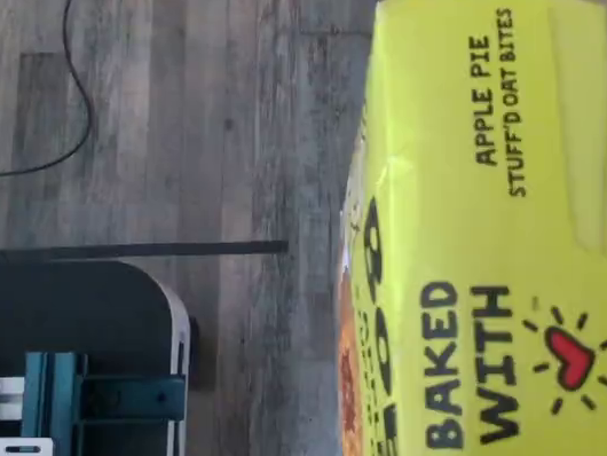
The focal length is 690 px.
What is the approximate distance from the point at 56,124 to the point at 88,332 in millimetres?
526

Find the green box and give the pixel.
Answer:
(489,250)

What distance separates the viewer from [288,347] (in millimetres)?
1020

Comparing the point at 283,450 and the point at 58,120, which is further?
the point at 58,120

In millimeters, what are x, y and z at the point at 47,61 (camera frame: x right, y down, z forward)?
(-414, -269, 1137)

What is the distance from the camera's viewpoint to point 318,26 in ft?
3.74

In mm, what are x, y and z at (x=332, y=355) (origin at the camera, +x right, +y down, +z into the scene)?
(43, 189, 1015)

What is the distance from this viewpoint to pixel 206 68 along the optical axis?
3.695 feet

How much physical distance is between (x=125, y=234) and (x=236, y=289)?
19.2 centimetres

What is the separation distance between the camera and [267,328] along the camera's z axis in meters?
1.03

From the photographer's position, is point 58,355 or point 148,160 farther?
point 148,160

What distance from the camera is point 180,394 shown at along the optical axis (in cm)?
65.8

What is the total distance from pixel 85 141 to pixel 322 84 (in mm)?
387

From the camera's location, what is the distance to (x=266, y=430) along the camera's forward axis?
99.3 cm

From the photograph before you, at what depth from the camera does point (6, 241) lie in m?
1.07

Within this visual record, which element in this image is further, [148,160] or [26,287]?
[148,160]

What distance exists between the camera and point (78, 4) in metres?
1.16

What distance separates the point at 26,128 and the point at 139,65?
0.20 m
